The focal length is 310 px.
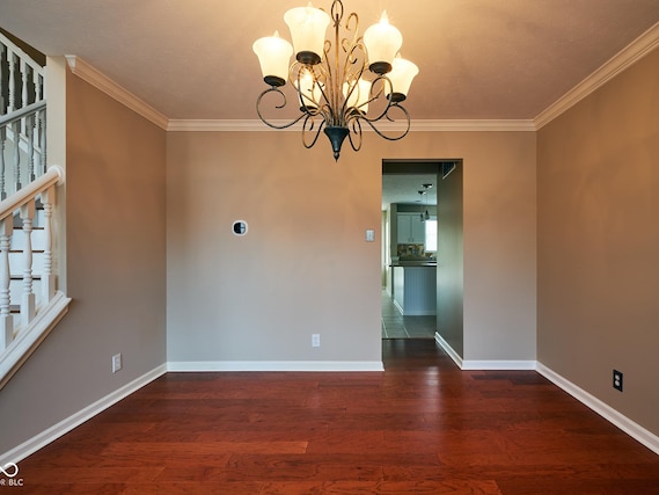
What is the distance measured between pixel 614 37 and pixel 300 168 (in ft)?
7.67

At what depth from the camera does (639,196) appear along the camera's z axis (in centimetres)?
184

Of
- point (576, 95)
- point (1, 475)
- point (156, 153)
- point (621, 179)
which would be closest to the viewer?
point (1, 475)

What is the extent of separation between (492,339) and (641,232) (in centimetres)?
151

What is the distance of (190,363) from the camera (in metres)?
3.06

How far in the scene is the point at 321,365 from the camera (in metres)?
3.00

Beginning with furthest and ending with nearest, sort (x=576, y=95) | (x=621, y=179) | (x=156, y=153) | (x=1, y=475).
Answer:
(x=156, y=153), (x=576, y=95), (x=621, y=179), (x=1, y=475)

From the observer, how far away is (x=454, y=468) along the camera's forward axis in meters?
1.65

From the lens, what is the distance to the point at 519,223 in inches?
115

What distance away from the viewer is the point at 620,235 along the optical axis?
1.98 meters

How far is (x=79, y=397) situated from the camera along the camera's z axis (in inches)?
84.7

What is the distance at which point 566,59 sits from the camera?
6.47 feet

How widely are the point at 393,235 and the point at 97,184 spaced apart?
6.57m

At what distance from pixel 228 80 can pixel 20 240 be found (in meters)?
1.98

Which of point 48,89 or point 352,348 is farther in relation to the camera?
point 352,348

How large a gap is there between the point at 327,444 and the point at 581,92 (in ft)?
9.96

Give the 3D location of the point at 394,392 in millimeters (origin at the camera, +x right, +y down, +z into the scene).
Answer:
(533, 1179, 2532)

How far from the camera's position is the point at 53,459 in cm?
180

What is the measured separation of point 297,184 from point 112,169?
4.77 feet

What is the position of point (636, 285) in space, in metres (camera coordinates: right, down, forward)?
(1.89, 0.24, 1.86)

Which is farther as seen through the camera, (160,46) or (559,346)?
(559,346)

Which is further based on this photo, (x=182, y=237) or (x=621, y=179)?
(x=182, y=237)

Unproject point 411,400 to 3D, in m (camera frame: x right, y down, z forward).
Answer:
(0.64, 1.18, 2.39)
